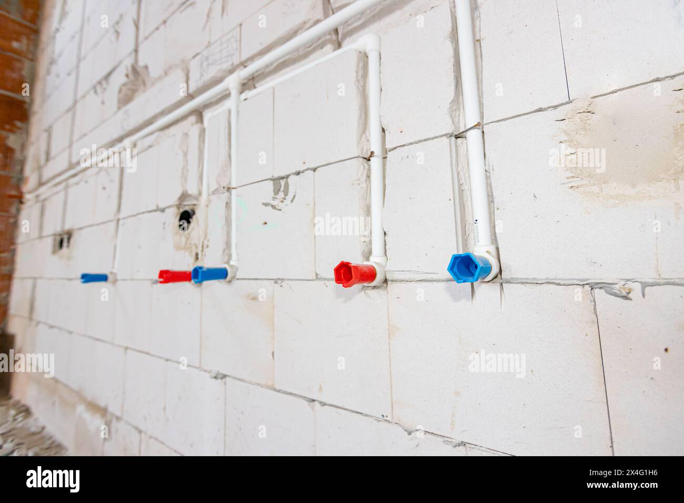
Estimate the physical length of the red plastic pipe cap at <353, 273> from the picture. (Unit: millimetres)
Around 77 mm
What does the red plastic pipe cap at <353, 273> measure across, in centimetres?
Around 4.0 cm
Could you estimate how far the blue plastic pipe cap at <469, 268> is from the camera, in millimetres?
Around 637 mm
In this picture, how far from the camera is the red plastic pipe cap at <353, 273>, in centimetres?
Around 71.4 cm
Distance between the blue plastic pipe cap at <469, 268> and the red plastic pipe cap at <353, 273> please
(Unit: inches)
Around 8.0 in
